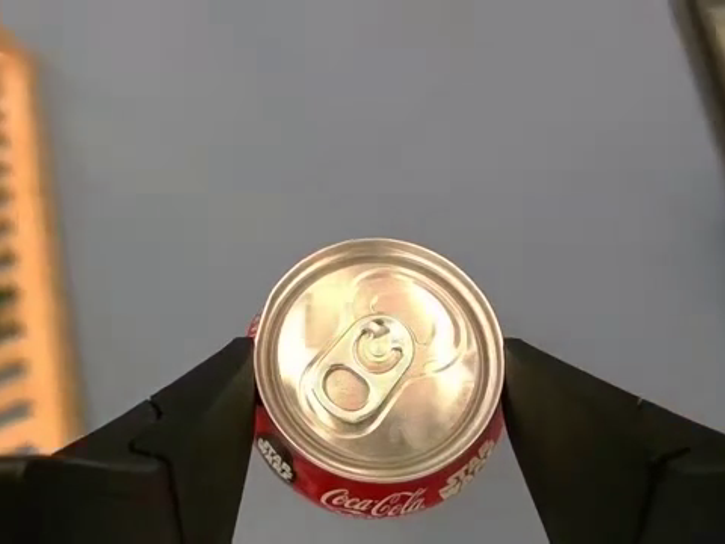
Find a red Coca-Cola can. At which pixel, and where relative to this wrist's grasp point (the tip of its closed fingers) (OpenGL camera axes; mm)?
(378,377), offset (0, -2, 9)

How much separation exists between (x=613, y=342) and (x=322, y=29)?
0.971 feet

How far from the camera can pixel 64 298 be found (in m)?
0.314

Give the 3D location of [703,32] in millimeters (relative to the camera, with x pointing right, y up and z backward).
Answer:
(212, 150, -317)

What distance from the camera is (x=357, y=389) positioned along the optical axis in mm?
99

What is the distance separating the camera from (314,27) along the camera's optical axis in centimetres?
37.4

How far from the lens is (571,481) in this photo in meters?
0.080

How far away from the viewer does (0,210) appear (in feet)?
1.131

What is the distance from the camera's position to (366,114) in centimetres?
33.8

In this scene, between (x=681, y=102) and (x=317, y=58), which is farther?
(x=317, y=58)

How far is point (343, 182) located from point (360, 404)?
0.239 m

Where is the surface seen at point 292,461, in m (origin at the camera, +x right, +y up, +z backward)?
(-0.014, -0.038, -0.097)

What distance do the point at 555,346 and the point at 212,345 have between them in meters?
0.196

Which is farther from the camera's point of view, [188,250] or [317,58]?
[317,58]

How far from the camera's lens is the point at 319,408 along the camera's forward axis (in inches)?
3.87

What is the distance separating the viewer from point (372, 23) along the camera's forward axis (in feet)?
1.205

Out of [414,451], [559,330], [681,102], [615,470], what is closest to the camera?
[615,470]

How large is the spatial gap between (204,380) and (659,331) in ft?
0.839
